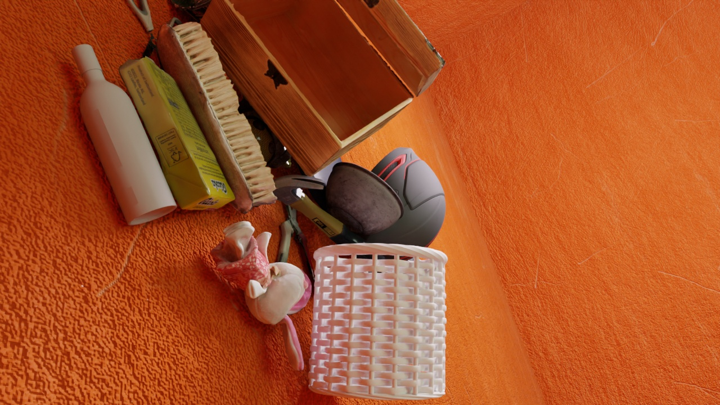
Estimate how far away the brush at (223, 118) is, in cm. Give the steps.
Edges: (173, 25), (262, 204)
Real span parallel to the image plane ≈ 27.2 cm
Apparent span = √((262 - 173)² + (204 - 25)²) = 200 px
Focal length ≈ 520 px
Depth = focal length · real span / apparent span = 520 · 27.2 / 200 = 70.7 cm
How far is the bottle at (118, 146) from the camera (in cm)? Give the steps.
Edges: (78, 44), (154, 219)
Real span parallel to the image plane ≈ 20.1 cm
Apparent span = √((154 - 78)² + (219 - 44)²) = 191 px
Depth = focal length · real span / apparent span = 520 · 20.1 / 191 = 54.7 cm
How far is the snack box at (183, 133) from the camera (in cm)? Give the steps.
Edges: (137, 59), (209, 208)
Real span parallel to the image plane ≈ 20.0 cm
Apparent span = √((209 - 137)² + (208 - 59)²) = 165 px
Depth = focal length · real span / apparent span = 520 · 20.0 / 165 = 63.0 cm
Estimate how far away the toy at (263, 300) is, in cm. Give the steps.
Edges: (211, 250), (304, 366)
Real span parallel to the image plane ≈ 18.8 cm
Apparent span = √((304 - 211)² + (366 - 250)²) = 149 px
Depth = focal length · real span / apparent span = 520 · 18.8 / 149 = 65.6 cm
